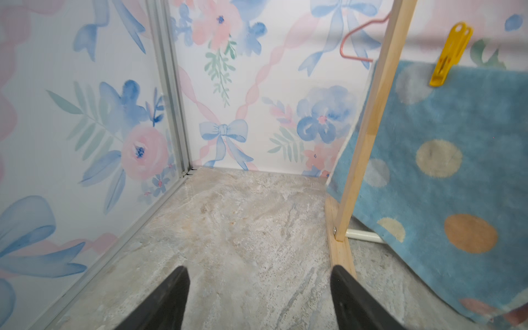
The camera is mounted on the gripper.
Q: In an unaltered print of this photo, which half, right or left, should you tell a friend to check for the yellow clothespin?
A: right
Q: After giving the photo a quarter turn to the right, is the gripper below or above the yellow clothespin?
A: above
